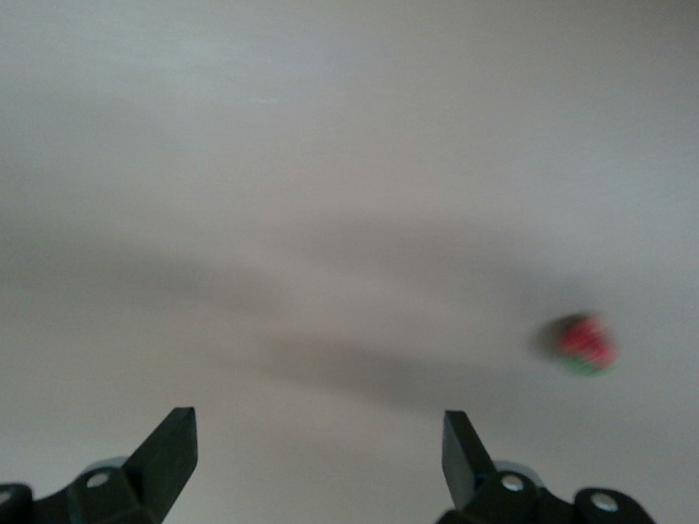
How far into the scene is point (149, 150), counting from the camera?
The depth is 0.261 meters.
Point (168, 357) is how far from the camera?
I'd say 0.296 meters.
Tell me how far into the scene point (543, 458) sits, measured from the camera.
0.312 meters.
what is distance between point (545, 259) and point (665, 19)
approx 0.149 meters
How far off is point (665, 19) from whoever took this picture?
It's about 0.238 meters away.
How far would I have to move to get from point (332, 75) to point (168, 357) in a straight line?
About 0.216 meters, straight-line.
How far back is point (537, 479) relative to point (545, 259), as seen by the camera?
Point (537, 479) is 0.042 meters farther back.
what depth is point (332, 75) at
It's about 0.249 meters away.
